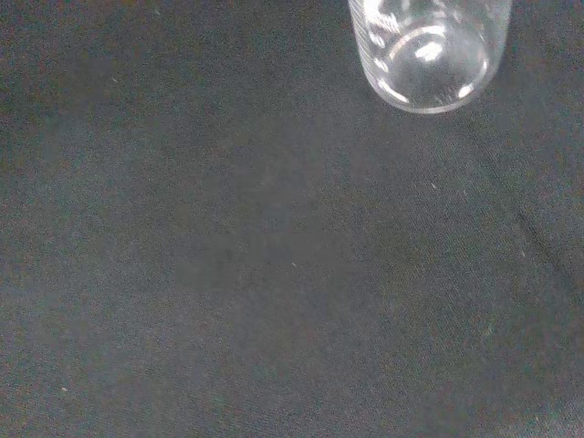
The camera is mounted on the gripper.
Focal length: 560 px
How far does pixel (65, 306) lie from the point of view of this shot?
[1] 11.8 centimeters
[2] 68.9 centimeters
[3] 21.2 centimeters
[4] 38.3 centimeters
3
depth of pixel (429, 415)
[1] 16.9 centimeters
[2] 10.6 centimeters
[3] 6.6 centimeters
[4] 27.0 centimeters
1
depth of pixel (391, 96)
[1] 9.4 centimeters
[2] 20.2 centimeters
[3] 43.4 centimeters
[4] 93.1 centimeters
2
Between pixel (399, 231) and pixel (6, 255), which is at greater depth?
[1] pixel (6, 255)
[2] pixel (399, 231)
1
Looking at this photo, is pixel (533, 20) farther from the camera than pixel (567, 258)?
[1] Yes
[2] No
1
